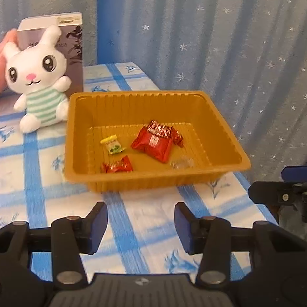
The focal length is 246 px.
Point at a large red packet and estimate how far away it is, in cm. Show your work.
Pixel: (155, 142)
Edge pixels: (137, 137), (169, 152)
Size in the image = √((169 - 137)² + (152 - 137)²) = 35 px
Actual size ≈ 6.4 cm
Distance from the camera = focal length × actual size / size in the image = 246 × 6.4 / 35 = 45.0 cm
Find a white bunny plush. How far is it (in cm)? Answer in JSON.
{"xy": [38, 81], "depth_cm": 40.4}
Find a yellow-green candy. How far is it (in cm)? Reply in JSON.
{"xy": [112, 144], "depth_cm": 43.2}
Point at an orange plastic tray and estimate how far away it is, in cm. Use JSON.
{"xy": [230, 137], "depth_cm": 39.7}
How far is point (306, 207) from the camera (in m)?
0.138
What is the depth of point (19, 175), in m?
0.374
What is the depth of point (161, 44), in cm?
68.9
